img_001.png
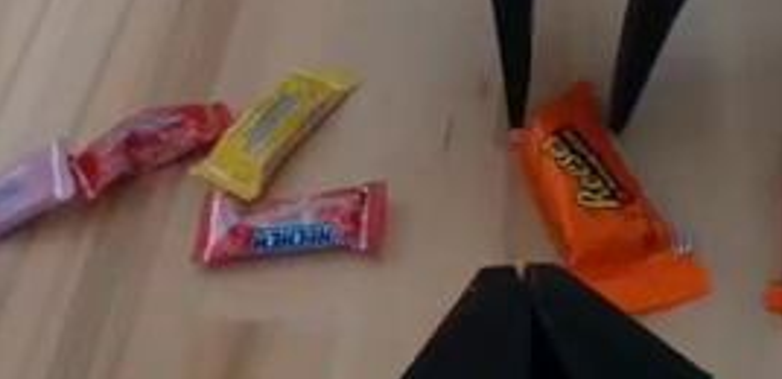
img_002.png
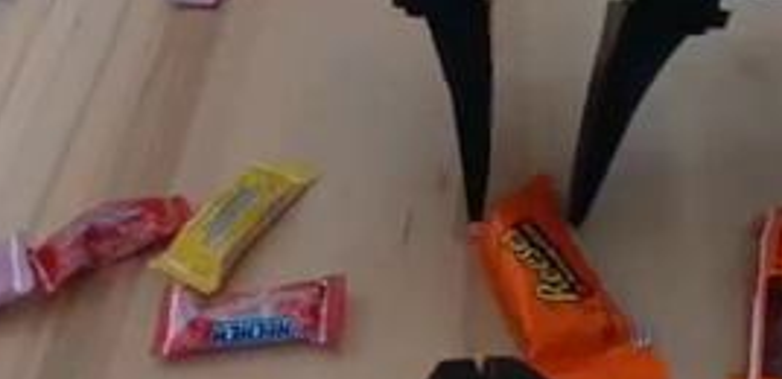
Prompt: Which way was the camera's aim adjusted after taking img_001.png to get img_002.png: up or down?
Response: up

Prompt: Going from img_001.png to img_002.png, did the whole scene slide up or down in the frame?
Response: down

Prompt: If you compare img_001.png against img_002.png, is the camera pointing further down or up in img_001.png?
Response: down

